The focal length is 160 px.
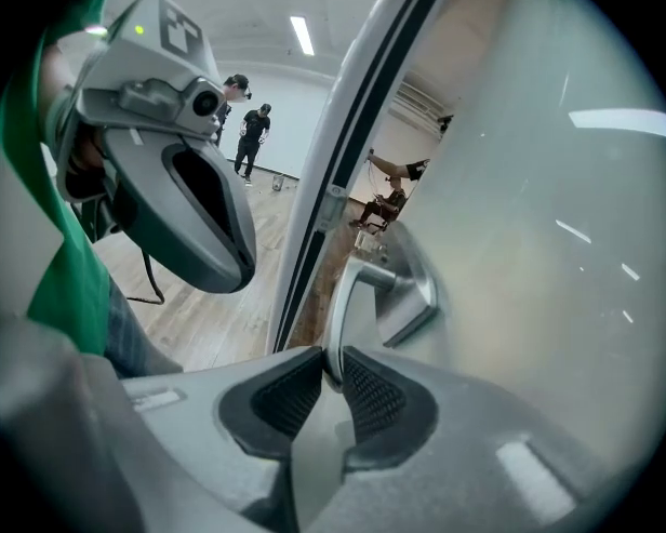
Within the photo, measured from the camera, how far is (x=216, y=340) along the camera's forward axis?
0.847 m

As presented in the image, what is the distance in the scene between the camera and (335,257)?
6.736 ft

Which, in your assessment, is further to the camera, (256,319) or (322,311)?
(322,311)

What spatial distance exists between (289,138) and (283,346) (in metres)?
4.370

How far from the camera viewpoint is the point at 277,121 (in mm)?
2946

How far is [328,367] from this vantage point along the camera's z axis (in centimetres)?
9.8

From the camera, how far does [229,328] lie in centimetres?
93.6

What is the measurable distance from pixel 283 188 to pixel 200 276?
151.50 inches

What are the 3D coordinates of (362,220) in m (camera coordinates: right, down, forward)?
(0.592, -0.925, 3.160)

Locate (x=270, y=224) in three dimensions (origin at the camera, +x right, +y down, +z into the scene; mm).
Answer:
(-828, -562, 2068)

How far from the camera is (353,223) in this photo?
3211 millimetres

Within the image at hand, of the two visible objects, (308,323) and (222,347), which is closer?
(222,347)

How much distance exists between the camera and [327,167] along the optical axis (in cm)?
18.5

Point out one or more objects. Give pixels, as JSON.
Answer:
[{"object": "metal lever handle", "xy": [348, 292]}]

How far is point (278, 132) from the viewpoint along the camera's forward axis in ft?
10.202

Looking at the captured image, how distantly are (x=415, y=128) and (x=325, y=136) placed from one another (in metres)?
4.461

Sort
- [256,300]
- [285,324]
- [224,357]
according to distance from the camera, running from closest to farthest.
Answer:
[285,324] < [224,357] < [256,300]

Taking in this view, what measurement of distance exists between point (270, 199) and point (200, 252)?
3070 mm
